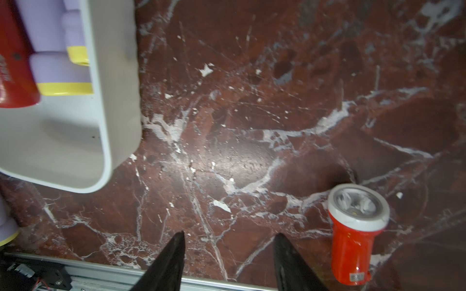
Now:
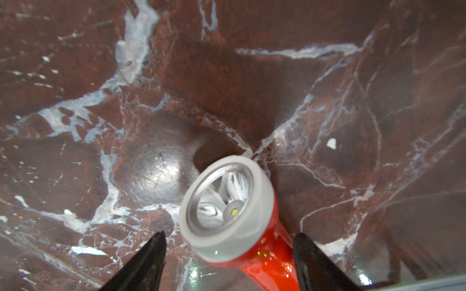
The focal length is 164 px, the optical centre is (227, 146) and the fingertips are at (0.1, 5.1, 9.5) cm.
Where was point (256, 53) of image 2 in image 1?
[382, 142]
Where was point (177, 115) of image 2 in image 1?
[328, 154]
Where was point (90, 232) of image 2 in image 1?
[233, 195]
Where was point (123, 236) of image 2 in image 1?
[250, 205]
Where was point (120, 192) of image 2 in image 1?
[270, 179]
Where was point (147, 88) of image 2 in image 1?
[323, 138]
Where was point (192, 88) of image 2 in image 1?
[344, 146]
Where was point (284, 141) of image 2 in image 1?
[374, 185]
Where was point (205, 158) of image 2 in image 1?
[329, 179]
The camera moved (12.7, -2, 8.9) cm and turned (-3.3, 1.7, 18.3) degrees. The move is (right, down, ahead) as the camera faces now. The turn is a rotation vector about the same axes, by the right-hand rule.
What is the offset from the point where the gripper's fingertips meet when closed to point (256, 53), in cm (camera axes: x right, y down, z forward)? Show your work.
In image 1: (382, 142)
Lens distortion: small
Without the rotation = (382, 142) rotated by (3.3, -1.7, -18.3) degrees = (364, 86)
Disparity in x = 364 − 256 = 108 px
Pixels from centre = 364 − 227 = 137 px
Depth = (focal length × move right − pixels from centre × move ahead) ÷ disparity = (164 × 12.7 − 137 × 8.9) ÷ 108 = (2082.8 − 1219.3) ÷ 108 = 863.5 ÷ 108 = 8.0 cm
Right of the camera ≈ 1.4 cm
Down from the camera ≈ -4.2 cm
From the fingertips = (right, down, depth) − fingertips = (1.4, -4.2, 8.0) − (0.1, 5.1, 9.5) = (1.3, -9.3, -1.5) cm
Between the fingers? no
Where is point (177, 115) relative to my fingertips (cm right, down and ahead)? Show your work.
In image 1: (328, 154)
Lens distortion: small
Without the rotation = (328, 154) rotated by (3.3, -1.7, -18.3) degrees = (318, 114)
Disparity in x = 318 − 177 = 141 px
Pixels from centre = 318 − 227 = 91 px
Depth = (focal length × move right − pixels from centre × move ahead) ÷ disparity = (164 × 12.7 − 91 × 8.9) ÷ 141 = (2082.8 − 809.9) ÷ 141 = 1272.9 ÷ 141 = 9.0 cm
Right of the camera = (x − centre x) × depth ÷ focal length = (177 − 227) × 9.0 ÷ 164 = -2.7 cm
Down from the camera = (y − centre y) × depth ÷ focal length = (115 − 146) × 9.0 ÷ 164 = -1.7 cm
From the fingertips = (right, down, depth) − fingertips = (-2.7, -1.7, 9.0) − (0.1, 5.1, 9.5) = (-2.8, -6.8, -0.5) cm
Between the fingers? no
